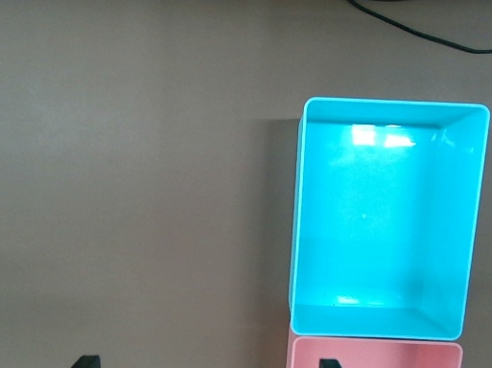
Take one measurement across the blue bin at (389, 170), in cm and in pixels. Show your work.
True span ≈ 32.3 cm
Edge pixels: (382, 336), (395, 101)
Apparent span = √((395 − 382)² + (336 − 101)²) = 235 px
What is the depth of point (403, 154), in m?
0.579
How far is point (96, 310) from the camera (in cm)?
61.5
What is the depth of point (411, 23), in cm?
55.3
